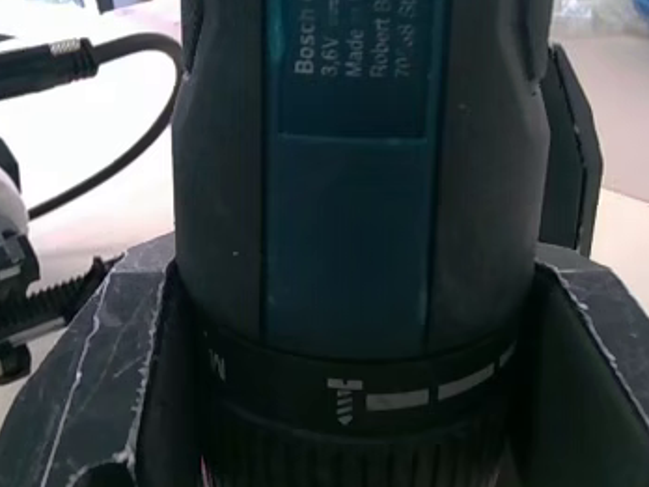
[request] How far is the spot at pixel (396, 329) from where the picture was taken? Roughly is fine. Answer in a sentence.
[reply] From the viewpoint of this photo, the spot at pixel (396, 329) is 0.07 m away.
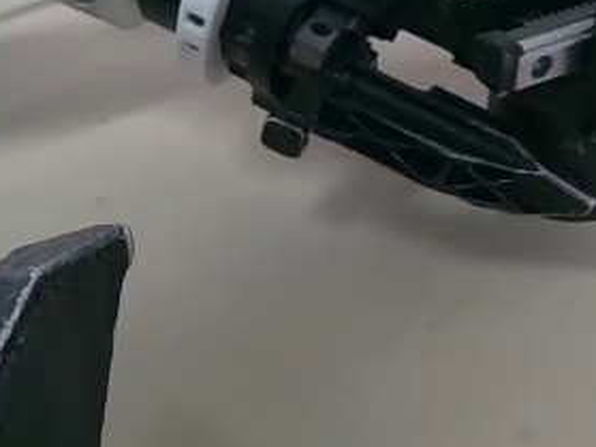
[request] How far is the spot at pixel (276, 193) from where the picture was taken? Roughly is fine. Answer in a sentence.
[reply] From the viewpoint of this photo, the spot at pixel (276, 193) is 0.25 m away.
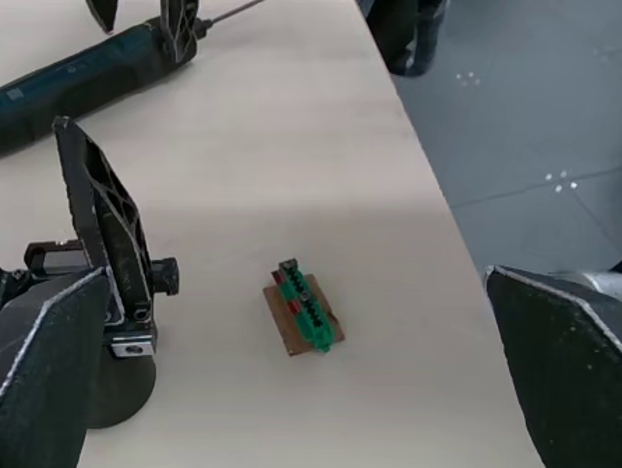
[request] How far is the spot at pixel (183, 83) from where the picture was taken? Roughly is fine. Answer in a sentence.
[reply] From the viewpoint of this photo, the spot at pixel (183, 83) is 0.39 m away.
